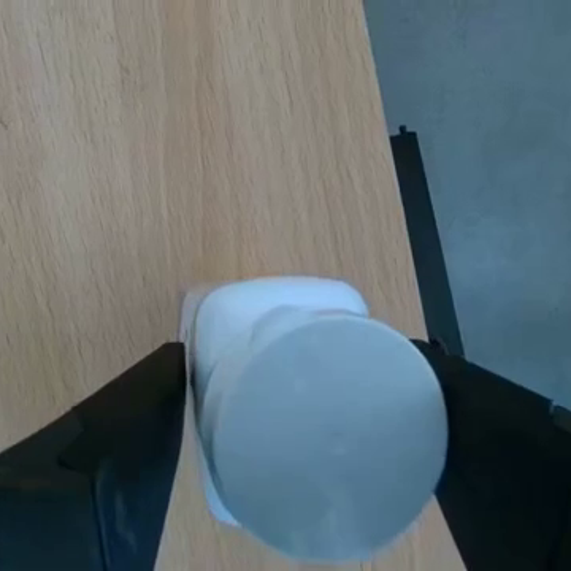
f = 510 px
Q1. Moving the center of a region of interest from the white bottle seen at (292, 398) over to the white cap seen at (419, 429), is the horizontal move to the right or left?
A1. right

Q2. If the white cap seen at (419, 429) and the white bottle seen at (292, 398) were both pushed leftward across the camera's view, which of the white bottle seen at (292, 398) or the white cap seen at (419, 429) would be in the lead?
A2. the white bottle

